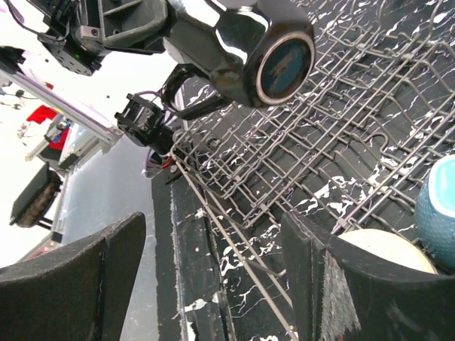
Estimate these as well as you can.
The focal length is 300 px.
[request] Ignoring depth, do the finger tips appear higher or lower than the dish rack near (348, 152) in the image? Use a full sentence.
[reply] The finger tips are lower in the image.
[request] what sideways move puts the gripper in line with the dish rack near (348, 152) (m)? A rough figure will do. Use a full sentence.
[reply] To line the gripper up with the dish rack near (348, 152), it needs to move 0.17 meters right.
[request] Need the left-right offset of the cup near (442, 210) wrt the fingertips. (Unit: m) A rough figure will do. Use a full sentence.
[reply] Measured left/right from the fingertips, the cup near (442, 210) sits 0.15 meters right.
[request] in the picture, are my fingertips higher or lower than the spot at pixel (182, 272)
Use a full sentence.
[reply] The fingertips are higher in the picture.
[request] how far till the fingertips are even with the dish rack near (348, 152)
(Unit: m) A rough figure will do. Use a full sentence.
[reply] Measured along the approach axis, the fingertips are short of the dish rack near (348, 152) by 0.20 meters.
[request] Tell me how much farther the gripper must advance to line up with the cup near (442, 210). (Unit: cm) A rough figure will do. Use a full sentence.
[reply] The along-axis distance from the fingertips to the cup near (442, 210) works out to 3 centimeters.
